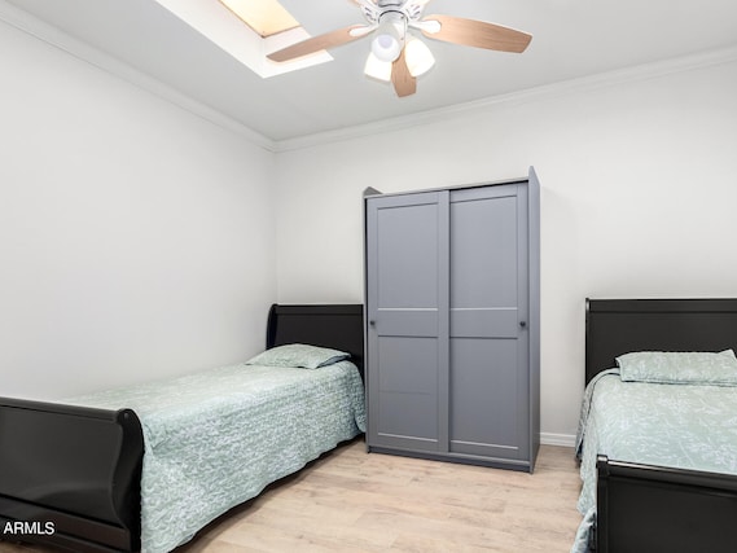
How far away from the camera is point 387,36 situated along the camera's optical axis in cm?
196

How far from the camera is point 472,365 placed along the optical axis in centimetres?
297

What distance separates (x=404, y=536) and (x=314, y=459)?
3.34 ft

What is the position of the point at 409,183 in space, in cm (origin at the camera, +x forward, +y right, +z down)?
(370, 35, -77)

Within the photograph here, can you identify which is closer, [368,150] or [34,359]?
[34,359]

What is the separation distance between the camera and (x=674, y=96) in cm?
290

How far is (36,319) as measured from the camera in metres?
2.33

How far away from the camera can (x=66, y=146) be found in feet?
8.23

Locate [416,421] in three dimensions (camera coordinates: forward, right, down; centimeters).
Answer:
(310, 33, 101)

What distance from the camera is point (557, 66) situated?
2.94 metres

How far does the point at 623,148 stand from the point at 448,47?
140 centimetres

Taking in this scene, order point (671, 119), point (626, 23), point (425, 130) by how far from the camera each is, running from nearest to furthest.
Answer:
point (626, 23), point (671, 119), point (425, 130)

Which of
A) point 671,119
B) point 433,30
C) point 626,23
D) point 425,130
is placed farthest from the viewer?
point 425,130

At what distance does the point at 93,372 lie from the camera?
2.59m

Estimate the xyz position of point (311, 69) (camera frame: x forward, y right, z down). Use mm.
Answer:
(2943, -373, -1362)

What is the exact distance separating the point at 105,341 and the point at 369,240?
1.80 meters

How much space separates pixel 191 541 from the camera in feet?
6.90

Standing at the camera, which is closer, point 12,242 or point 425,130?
point 12,242

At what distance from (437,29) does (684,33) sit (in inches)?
65.3

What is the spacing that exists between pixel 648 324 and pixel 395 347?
5.48ft

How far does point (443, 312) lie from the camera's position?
3028 millimetres

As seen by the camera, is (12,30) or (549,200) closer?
(12,30)

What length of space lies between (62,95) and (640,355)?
367 cm
